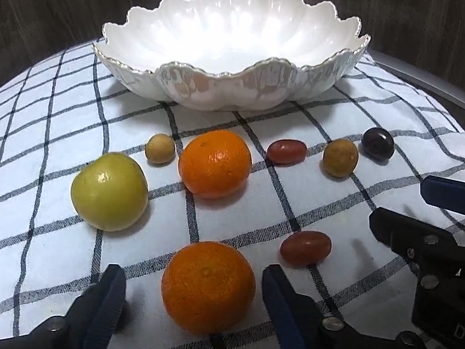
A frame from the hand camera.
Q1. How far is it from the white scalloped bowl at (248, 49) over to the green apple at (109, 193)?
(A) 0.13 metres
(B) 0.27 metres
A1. B

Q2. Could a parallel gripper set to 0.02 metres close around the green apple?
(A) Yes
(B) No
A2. B

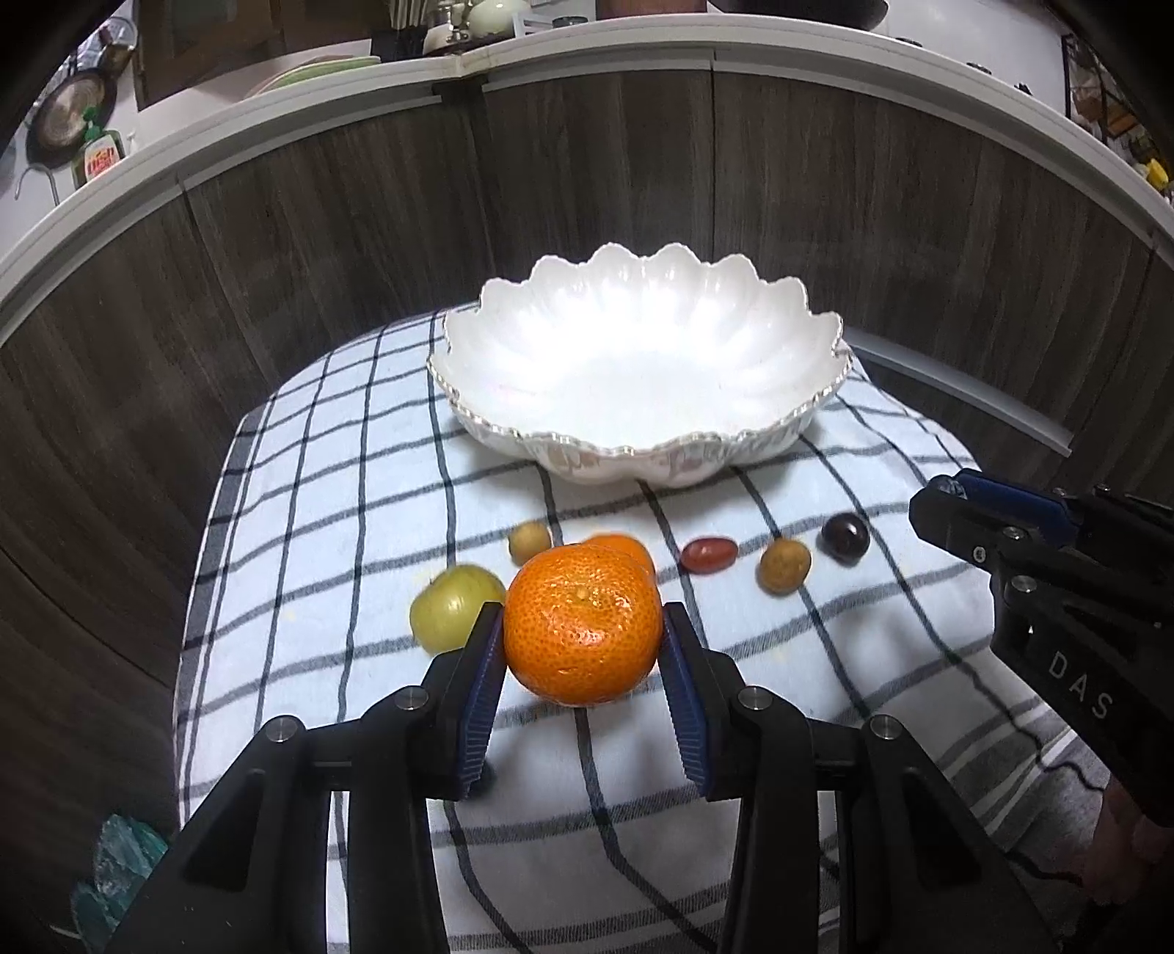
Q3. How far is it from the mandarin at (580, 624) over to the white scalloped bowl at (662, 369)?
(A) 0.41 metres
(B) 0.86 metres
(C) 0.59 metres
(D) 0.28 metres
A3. D

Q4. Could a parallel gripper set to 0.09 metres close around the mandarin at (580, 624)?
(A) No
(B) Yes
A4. B

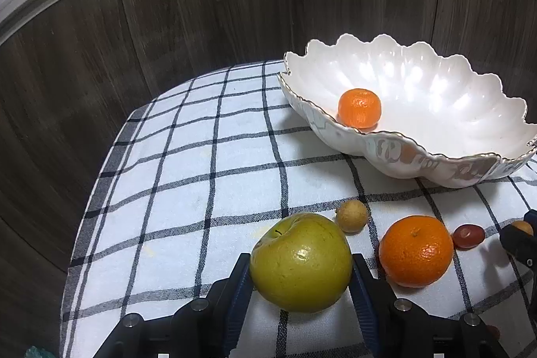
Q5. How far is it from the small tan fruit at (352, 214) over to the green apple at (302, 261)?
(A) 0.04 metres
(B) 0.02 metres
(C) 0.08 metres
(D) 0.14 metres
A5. C

